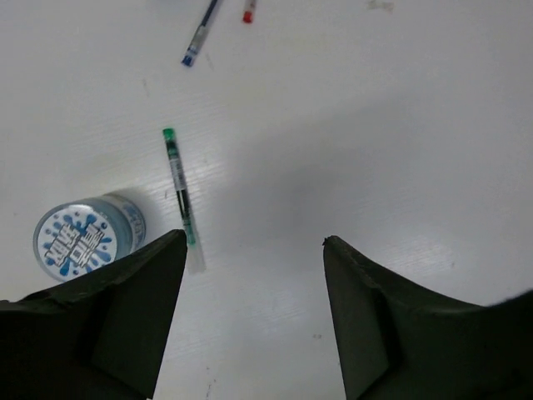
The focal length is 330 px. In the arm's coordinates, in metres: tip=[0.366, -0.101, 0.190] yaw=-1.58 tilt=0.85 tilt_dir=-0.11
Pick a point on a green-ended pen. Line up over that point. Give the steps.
Green-ended pen: pixel (176, 187)
Going straight down, the gripper lands at: (242, 213)
Offset right in the image ≈ -0.061 m
Offset up in the image ≈ 0.024 m
Image right, in the arm's axes = (cos(yaw), sin(yaw)) = (cos(-1.58), sin(-1.58)) = (-0.009, -1.000)
Image up, in the arm's axes = (-sin(yaw), cos(yaw)) = (1.000, -0.009)
Move = offset right × image right + offset up × image up = -0.061 × (-0.009, -1.000) + 0.024 × (1.000, -0.009) = (0.025, 0.061) m
New position = tip + move = (0.366, -0.101) + (0.025, 0.061) = (0.391, -0.040) m
Distance to move = √(0.025² + 0.061²) = 0.066 m
Lined up to begin with (within 0.02 m)? 0.066 ≥ 0.02, so no
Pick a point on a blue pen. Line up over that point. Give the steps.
Blue pen: pixel (201, 34)
Going straight down, the gripper lands at: (242, 213)
Offset right in the image ≈ -0.039 m
Offset up in the image ≈ 0.167 m
Image right, in the arm's axes = (cos(yaw), sin(yaw)) = (cos(-1.58), sin(-1.58)) = (-0.009, -1.000)
Image up, in the arm's axes = (-sin(yaw), cos(yaw)) = (1.000, -0.009)
Move = offset right × image right + offset up × image up = -0.039 × (-0.009, -1.000) + 0.167 × (1.000, -0.009) = (0.167, 0.037) m
New position = tip + move = (0.366, -0.101) + (0.167, 0.037) = (0.533, -0.064) m
Distance to move = √(0.167² + 0.037²) = 0.171 m
Lined up to begin with (within 0.02 m)? 0.171 ≥ 0.02, so no
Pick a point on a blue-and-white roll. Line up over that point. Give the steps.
Blue-and-white roll: pixel (87, 236)
Going straight down, the gripper lands at: (242, 213)
Offset right in the image ≈ -0.118 m
Offset up in the image ≈ -0.013 m
Image right, in the arm's axes = (cos(yaw), sin(yaw)) = (cos(-1.58), sin(-1.58)) = (-0.009, -1.000)
Image up, in the arm's axes = (-sin(yaw), cos(yaw)) = (1.000, -0.009)
Move = offset right × image right + offset up × image up = -0.118 × (-0.009, -1.000) + (-0.013) × (1.000, -0.009) = (-0.012, 0.118) m
New position = tip + move = (0.366, -0.101) + (-0.012, 0.118) = (0.354, 0.017) m
Distance to move = √((-0.012)² + 0.118²) = 0.119 m
Lined up to begin with (within 0.02 m)? 0.119 ≥ 0.02, so no
